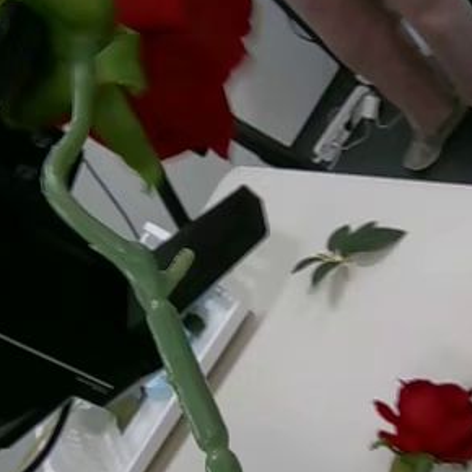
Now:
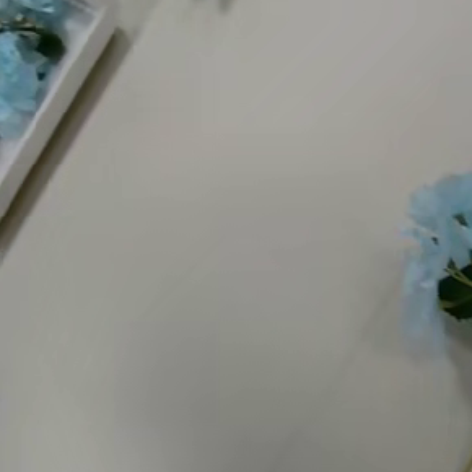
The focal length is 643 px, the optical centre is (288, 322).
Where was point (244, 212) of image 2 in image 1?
out of view
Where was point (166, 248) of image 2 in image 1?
out of view
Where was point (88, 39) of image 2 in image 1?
[226, 324]
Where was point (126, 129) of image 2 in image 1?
[252, 400]
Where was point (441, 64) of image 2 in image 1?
out of view
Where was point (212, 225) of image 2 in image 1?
out of view
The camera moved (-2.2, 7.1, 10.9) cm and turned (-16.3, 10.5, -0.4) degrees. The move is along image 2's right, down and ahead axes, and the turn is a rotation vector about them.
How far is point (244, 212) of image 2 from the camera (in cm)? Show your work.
Match in image 1: out of view, so can't triangulate
Depth ≈ 52.2 cm
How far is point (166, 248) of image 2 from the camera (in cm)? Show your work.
Match in image 1: out of view, so can't triangulate
Depth ≈ 57.1 cm
